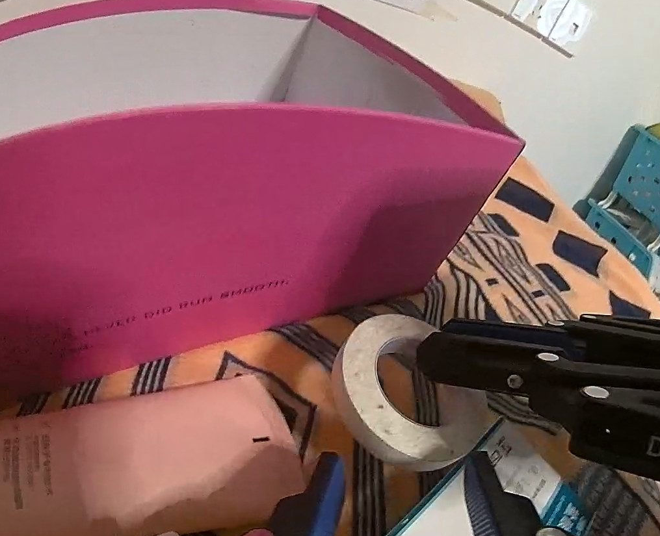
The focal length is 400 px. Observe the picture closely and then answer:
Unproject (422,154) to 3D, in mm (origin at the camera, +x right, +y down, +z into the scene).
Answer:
(32, -43, 141)

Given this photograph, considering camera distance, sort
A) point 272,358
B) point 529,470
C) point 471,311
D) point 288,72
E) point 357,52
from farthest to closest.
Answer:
point 288,72
point 357,52
point 471,311
point 272,358
point 529,470

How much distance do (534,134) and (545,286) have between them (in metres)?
0.42

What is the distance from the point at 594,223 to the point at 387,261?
0.81 m

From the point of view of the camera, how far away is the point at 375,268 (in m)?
0.18

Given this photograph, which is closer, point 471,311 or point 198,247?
point 198,247

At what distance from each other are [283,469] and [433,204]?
0.12m

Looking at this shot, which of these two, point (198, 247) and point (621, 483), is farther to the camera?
point (621, 483)

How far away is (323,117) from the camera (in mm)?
112

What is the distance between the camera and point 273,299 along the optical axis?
16.6 centimetres

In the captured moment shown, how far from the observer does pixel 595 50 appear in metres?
0.47

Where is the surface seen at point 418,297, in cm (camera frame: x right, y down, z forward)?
(4.8, 1.6, 21.6)

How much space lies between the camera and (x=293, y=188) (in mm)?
127

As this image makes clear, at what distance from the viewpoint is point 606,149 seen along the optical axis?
0.68 m

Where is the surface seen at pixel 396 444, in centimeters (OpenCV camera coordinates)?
(2.0, 5.5, 11.6)

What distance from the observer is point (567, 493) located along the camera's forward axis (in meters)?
0.13

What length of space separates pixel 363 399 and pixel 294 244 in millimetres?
61

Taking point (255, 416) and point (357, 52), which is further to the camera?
point (357, 52)

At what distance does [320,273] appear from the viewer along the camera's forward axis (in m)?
0.17

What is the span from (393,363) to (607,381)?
0.346 feet

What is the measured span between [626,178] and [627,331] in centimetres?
80.2

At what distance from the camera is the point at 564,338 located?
0.14 meters

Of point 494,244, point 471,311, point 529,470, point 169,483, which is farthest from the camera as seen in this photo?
point 494,244
